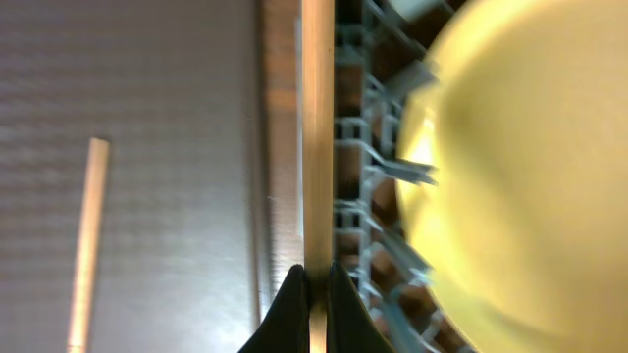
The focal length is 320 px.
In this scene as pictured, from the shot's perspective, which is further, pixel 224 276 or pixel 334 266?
pixel 224 276

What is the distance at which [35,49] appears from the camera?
0.786ft

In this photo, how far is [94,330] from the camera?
0.852 ft

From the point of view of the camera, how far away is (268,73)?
0.247m

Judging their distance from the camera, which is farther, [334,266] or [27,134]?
[27,134]

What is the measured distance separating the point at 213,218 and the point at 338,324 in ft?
0.687

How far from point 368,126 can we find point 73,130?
8.98 inches

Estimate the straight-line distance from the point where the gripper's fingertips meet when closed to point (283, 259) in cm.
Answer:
16.8

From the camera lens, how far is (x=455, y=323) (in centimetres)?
18.3

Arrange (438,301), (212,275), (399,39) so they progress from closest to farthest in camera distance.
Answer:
(438,301), (399,39), (212,275)

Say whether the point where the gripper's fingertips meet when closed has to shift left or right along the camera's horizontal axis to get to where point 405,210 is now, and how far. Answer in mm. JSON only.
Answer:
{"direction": "right", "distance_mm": 67}

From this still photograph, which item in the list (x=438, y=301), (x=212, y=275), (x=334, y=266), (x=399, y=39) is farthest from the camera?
(x=212, y=275)

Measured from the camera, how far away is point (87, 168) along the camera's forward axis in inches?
9.78

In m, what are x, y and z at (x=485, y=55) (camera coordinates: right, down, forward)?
(0.098, -0.067, 0.178)

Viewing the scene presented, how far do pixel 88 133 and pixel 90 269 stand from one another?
10.9 cm

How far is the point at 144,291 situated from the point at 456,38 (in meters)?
0.288

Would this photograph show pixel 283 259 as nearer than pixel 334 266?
No

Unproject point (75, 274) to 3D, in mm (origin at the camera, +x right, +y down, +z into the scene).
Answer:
(-191, 80, 255)

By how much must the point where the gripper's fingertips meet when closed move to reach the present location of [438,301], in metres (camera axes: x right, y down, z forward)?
(0.078, 0.042, 0.098)

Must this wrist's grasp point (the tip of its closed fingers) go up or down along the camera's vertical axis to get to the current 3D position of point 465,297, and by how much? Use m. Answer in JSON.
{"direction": "down", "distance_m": 0.042}

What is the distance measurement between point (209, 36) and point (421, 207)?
20.2 cm

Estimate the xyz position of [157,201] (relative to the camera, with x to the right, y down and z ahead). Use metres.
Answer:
(-0.122, 0.021, 0.252)

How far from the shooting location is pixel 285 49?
0.245 m

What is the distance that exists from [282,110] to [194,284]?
157 mm

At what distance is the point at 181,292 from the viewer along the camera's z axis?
258mm

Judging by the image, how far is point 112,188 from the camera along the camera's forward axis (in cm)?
25.0

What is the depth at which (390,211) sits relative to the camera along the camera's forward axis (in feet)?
0.825
